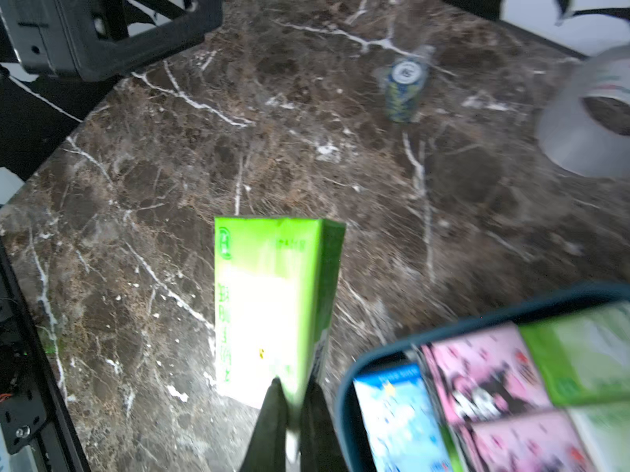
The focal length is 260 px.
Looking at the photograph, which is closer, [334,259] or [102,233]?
[334,259]

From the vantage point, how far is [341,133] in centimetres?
34.9

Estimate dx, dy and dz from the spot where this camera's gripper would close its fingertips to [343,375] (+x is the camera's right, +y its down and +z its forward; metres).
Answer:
(0.037, 0.082, 0.182)

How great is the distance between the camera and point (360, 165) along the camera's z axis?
1.092 ft

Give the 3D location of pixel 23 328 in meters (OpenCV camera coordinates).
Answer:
(-0.432, 0.128, 0.351)

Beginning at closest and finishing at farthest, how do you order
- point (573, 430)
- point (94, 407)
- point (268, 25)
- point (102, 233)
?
point (573, 430)
point (94, 407)
point (102, 233)
point (268, 25)

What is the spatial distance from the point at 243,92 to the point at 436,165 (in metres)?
0.286

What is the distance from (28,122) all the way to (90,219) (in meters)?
0.225

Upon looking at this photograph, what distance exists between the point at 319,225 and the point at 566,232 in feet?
1.018

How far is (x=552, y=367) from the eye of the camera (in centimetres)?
20.0

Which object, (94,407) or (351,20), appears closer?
(94,407)

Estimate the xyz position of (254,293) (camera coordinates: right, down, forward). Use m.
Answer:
(-0.022, 0.019, 0.092)

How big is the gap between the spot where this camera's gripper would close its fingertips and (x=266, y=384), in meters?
0.011

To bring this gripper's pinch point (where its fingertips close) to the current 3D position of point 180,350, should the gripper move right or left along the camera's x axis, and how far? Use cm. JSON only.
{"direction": "left", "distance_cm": 15.6}

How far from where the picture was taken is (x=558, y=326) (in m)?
0.207

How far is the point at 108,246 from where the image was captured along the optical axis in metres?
0.365

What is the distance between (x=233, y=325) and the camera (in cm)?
9.8

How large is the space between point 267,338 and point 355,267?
0.221 metres

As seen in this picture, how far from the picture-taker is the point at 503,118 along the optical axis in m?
0.319

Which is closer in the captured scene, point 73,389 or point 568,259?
point 568,259

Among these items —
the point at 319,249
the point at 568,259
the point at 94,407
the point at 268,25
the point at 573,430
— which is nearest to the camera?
the point at 319,249

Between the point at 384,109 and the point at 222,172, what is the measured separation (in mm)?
226

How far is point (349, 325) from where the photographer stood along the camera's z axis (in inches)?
11.29

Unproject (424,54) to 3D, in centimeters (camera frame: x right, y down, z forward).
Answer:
(13.7, -21.5, 35.8)

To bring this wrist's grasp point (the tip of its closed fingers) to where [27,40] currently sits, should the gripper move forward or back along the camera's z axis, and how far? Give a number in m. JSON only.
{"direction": "forward", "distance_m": 0.019}

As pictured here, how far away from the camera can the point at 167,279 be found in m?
0.335

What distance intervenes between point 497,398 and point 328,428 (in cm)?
19.0
